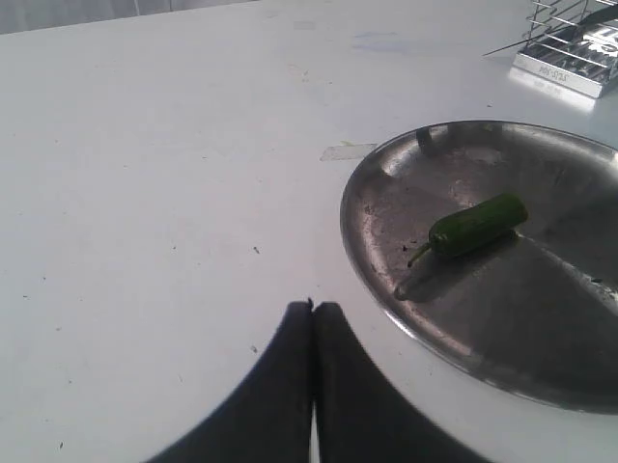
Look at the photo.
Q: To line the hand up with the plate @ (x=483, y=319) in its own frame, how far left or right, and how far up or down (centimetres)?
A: Move 9.6 centimetres to the right and 7.8 centimetres down.
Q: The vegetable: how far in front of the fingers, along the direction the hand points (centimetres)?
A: About 17.5 centimetres along the axis.
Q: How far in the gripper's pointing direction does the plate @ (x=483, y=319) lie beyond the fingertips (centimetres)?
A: Still 12.6 centimetres.
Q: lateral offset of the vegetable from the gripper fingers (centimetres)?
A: Around 10.2 centimetres to the right.
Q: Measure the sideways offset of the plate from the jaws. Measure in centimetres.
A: Maybe 9.6 centimetres to the right.
